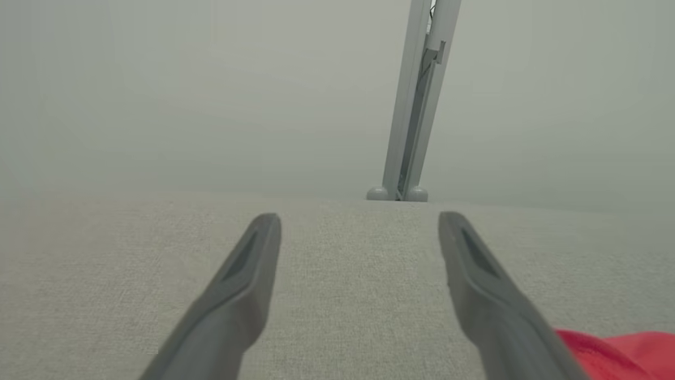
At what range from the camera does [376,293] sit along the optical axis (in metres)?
0.30

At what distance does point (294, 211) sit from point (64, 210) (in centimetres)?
21.8

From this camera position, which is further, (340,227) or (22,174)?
(22,174)

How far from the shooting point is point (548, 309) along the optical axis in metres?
0.29

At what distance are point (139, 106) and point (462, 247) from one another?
2.309 feet

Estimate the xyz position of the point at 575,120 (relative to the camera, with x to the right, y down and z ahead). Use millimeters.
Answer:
(435, -128, 690)

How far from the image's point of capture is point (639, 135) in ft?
2.29

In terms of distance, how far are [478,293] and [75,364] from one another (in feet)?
0.82

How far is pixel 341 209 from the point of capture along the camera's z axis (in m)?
0.42

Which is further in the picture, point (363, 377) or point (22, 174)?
point (22, 174)

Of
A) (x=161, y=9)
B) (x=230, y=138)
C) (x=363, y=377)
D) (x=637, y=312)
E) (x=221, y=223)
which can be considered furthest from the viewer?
(x=230, y=138)

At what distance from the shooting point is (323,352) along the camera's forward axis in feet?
0.81

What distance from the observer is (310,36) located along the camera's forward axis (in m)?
0.62

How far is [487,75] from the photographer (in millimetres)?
657

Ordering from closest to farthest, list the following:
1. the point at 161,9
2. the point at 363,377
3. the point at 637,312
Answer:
the point at 363,377 → the point at 637,312 → the point at 161,9

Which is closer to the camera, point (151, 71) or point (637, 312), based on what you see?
point (637, 312)

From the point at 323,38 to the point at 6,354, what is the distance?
53.9cm

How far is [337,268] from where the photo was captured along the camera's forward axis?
322mm

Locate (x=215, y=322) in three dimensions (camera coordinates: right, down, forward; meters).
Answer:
(-0.021, 0.023, 0.071)

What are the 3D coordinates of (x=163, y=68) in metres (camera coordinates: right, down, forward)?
(-0.274, -0.194, 0.647)

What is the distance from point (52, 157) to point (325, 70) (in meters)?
0.51

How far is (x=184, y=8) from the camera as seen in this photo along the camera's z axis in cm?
60.3

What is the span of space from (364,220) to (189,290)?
0.18 meters
